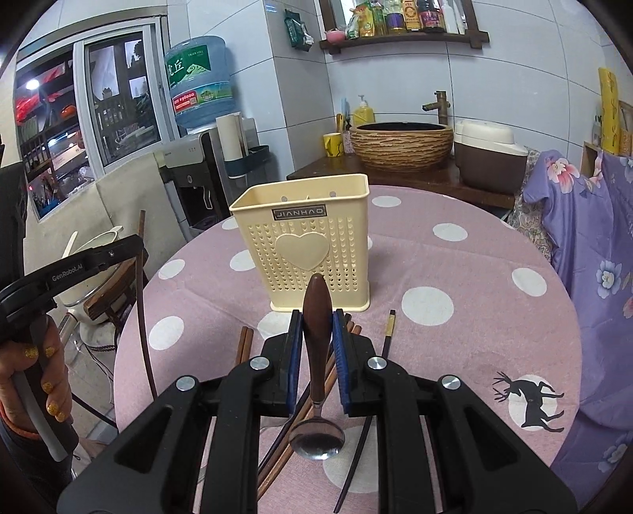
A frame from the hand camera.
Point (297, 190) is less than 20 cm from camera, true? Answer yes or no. no
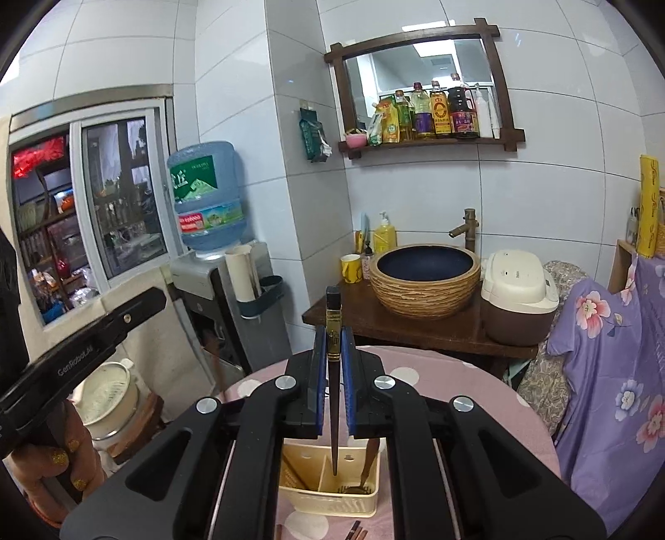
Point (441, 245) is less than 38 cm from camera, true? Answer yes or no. no
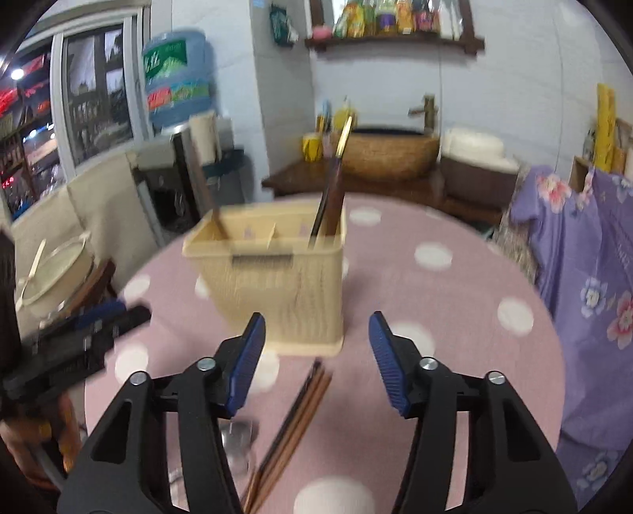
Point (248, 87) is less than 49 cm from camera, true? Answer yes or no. no
